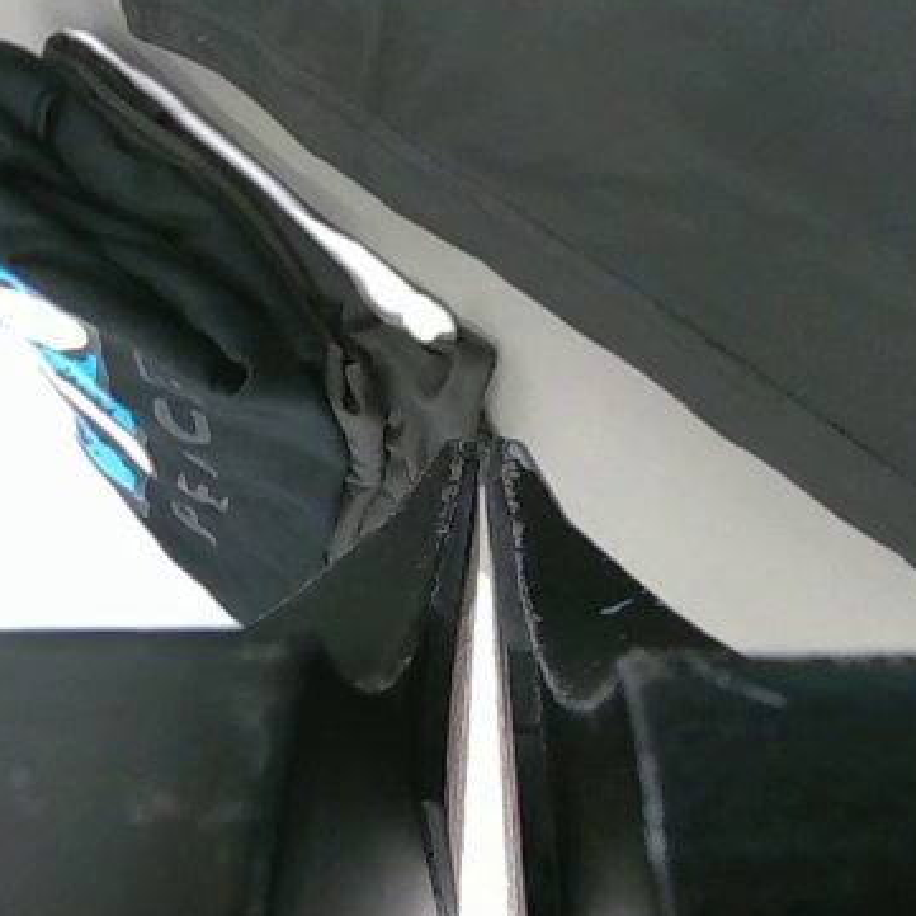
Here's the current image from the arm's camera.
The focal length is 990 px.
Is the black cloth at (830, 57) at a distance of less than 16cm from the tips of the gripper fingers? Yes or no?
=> Yes.
